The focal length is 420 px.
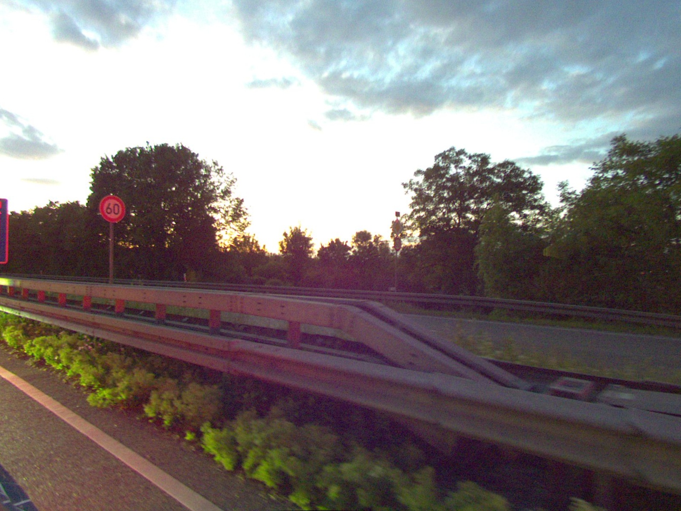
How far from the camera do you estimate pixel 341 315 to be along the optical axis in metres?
15.6

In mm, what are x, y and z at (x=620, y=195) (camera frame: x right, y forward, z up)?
(11393, 17766, 2397)

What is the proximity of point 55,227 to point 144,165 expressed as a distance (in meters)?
22.7

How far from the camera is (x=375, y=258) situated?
3591cm

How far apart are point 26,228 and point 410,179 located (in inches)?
1947

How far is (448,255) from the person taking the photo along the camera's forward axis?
32083mm

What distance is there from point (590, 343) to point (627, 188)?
8153 mm

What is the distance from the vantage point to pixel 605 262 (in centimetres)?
1631

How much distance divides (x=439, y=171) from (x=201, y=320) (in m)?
27.3

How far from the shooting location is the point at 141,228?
103ft

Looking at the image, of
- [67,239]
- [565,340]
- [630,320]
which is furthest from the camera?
[67,239]

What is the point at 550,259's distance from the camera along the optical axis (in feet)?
57.6

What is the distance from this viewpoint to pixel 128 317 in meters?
6.39

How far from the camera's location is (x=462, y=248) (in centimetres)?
3149

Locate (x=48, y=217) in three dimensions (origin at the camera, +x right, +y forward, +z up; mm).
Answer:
(-36348, 51436, 4617)

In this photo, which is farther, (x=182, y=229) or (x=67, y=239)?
(x=67, y=239)

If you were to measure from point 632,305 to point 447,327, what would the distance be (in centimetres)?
738

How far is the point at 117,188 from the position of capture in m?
34.9

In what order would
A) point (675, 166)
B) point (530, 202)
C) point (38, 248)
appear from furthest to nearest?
point (38, 248) > point (530, 202) > point (675, 166)

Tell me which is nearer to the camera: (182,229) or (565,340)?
(565,340)

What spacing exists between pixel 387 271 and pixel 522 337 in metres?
26.6

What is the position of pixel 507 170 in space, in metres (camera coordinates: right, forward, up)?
(12.82, 33.08, 6.38)

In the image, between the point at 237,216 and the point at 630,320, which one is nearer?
the point at 630,320
